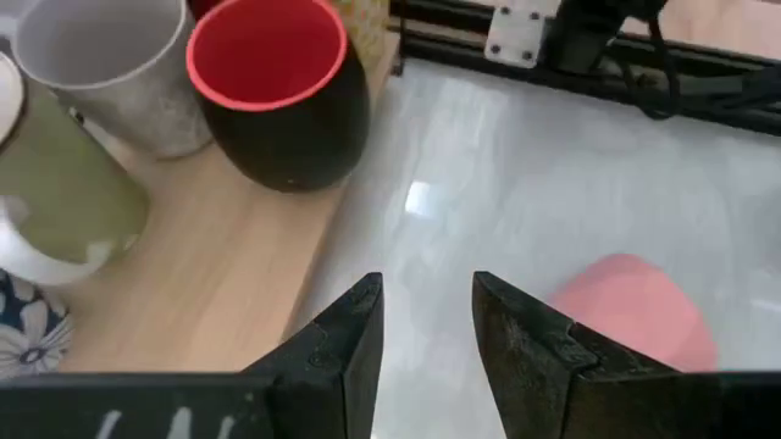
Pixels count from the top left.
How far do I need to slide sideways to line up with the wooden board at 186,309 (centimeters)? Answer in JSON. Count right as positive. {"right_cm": -14.5}
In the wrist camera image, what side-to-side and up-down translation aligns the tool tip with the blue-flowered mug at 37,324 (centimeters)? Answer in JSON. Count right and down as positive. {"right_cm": -21.4, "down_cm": 7.5}
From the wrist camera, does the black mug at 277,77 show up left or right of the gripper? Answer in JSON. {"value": "left"}
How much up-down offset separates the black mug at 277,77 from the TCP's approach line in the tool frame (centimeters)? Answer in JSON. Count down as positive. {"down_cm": -5.7}
